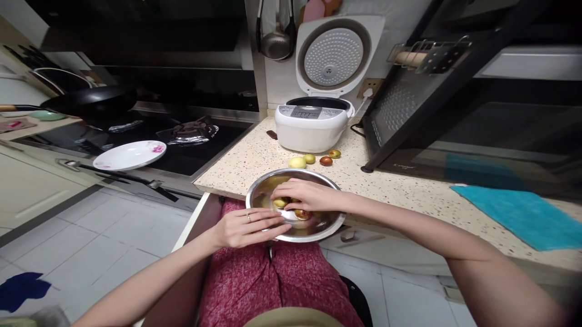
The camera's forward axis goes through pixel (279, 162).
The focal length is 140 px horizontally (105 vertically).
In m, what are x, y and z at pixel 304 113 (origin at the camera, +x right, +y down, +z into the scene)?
(0.068, -0.175, 0.381)

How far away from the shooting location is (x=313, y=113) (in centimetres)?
37.3

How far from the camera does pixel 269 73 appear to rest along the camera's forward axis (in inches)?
24.00

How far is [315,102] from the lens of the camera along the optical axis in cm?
49.4

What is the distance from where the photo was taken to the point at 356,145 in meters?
0.545

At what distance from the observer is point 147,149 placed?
0.520m

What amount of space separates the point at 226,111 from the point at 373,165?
844mm

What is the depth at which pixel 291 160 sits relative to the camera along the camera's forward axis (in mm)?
406

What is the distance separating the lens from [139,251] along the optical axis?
0.974 metres

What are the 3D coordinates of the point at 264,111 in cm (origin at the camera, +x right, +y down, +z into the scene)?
(-6.9, -32.7, 69.2)

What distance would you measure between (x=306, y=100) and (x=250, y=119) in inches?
17.83

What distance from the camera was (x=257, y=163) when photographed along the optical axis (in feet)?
1.513

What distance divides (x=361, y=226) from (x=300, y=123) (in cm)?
35.5

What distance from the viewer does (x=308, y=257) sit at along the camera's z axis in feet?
1.330

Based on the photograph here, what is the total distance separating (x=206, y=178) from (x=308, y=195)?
307mm

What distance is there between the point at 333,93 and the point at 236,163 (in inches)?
19.27

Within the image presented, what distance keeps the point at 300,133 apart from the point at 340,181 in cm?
21.2

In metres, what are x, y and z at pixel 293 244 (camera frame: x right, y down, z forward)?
(0.044, 0.329, 0.430)
